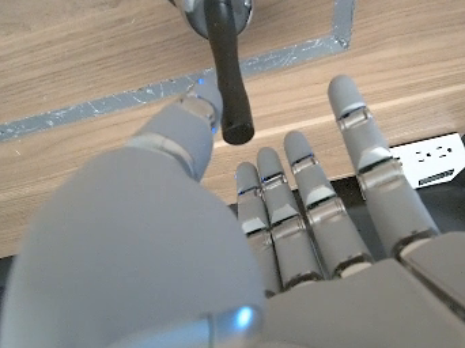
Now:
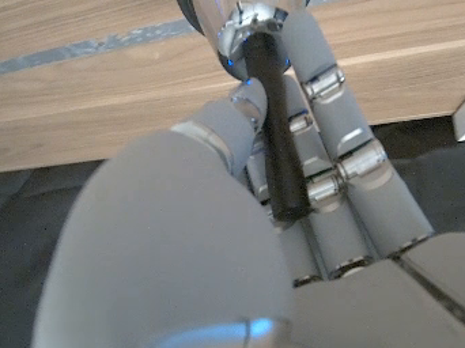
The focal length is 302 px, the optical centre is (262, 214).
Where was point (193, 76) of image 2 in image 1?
[71, 168]
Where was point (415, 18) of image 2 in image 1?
[285, 98]
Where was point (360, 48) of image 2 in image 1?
hidden
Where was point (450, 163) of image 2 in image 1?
[360, 222]
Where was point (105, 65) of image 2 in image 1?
out of view
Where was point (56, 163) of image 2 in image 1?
out of view
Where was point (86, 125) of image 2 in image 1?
out of view
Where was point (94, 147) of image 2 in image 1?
out of view
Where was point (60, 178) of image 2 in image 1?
out of view
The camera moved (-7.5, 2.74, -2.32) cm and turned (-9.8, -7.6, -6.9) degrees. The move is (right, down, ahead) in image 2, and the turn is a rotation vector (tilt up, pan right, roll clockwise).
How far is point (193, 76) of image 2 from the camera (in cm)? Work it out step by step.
Match in image 1: (71, 168)
Lens distortion: small, but non-square pixels can throw off triangulation
Depth by eye ≈ 38.1 cm
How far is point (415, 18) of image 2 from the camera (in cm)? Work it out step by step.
Match in image 1: (285, 98)
Lens distortion: small, but non-square pixels can throw off triangulation
Depth by eye ≈ 30.6 cm
